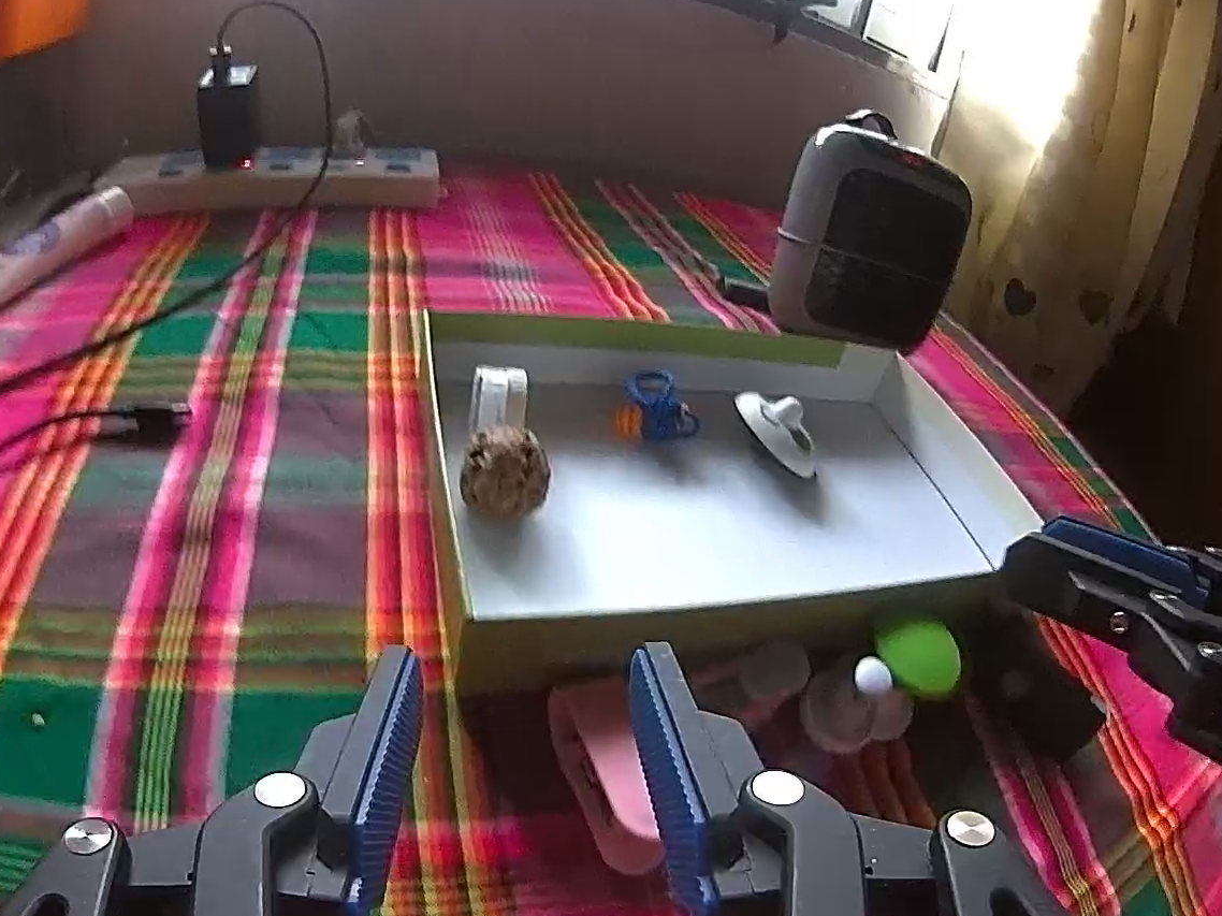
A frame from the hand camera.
If this photo were mirrored left to right, would the part of the woven plaid cloth at x=122, y=634 end up on the left half?
Answer:
No
With pixel x growing to the right, is the x of the walnut minus the x of the white round gadget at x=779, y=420 negative or positive?
Answer:
Negative
If the walnut drifted to the right in the image and the white round gadget didn't move, would the two get closer horizontally?
Answer:
Yes
